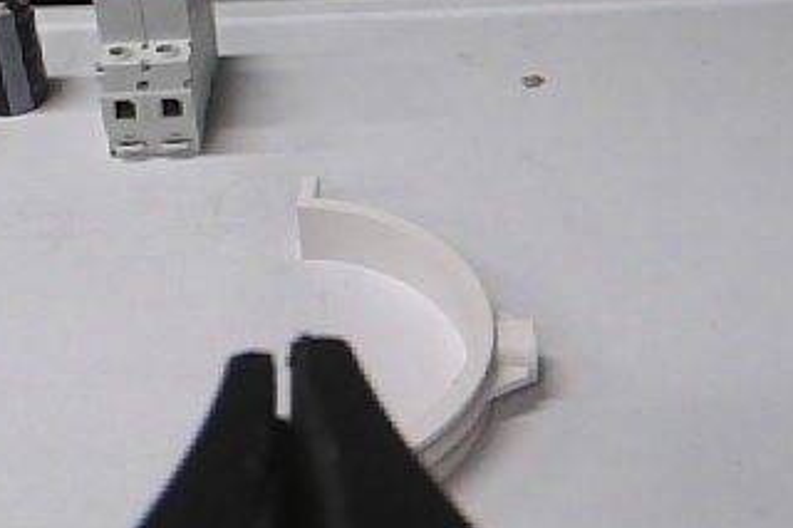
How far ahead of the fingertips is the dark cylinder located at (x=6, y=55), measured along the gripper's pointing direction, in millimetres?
Still 368 mm.
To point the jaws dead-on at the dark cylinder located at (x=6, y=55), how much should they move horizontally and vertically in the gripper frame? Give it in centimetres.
Go 11.5 cm to the left and 8.2 cm down.
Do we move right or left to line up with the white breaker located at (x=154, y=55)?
That's left.
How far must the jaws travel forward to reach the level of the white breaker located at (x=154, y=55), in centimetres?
Roughly 33.0 cm.
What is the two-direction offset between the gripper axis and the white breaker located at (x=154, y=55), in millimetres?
The in-plane displacement from the gripper axis to the white breaker located at (x=154, y=55) amounts to 51 mm to the left and 69 mm down.
